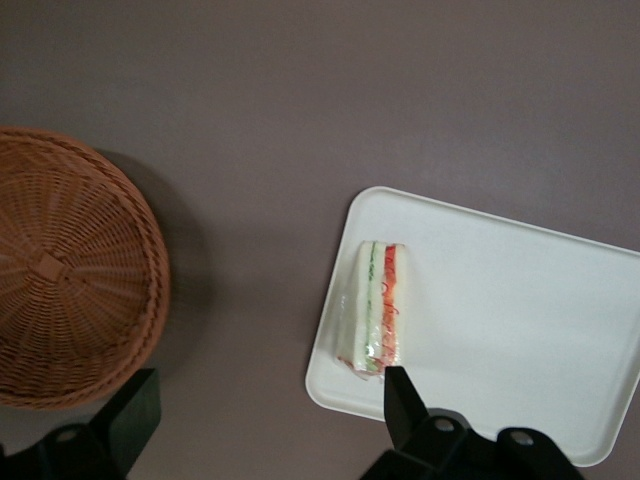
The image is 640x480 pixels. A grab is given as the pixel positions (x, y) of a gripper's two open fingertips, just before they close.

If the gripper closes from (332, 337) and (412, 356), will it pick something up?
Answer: Yes

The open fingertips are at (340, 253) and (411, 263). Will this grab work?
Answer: No

